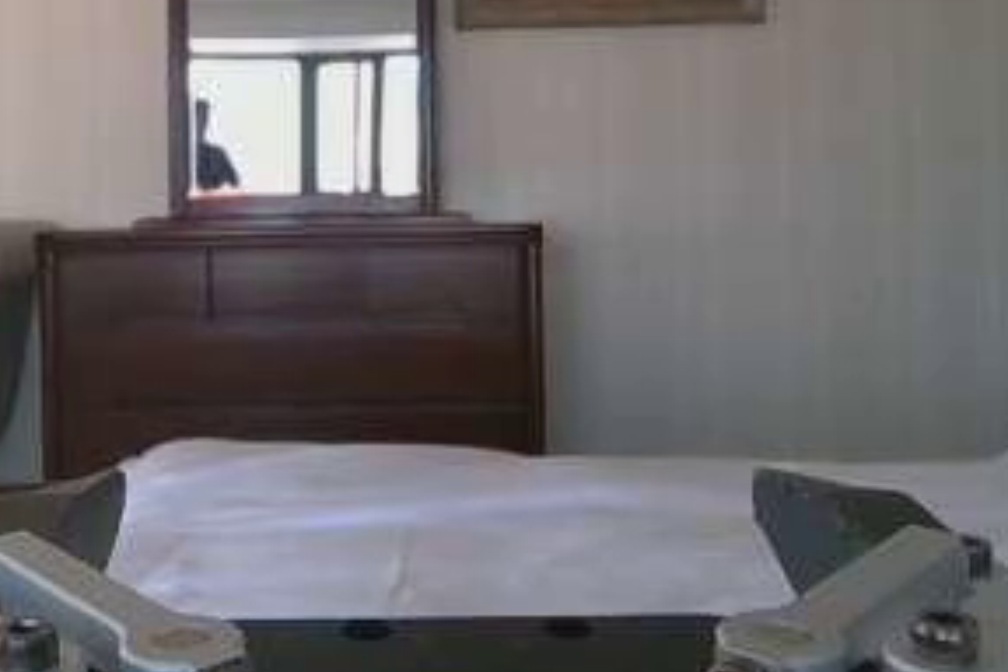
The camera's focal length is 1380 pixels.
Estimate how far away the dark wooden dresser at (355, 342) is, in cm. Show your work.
Real span: about 111.5 cm
Opposite edges: (44, 349), (538, 338)
Span in the image = sqrt((538 - 44)^2 + (349 - 338)^2) = 494 px
Distance from the camera = focal length * real span / span in the image = 1380 * 111.5 / 494 = 311.5 cm
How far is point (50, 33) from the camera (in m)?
3.623
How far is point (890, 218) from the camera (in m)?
3.526
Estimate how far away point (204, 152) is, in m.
3.563
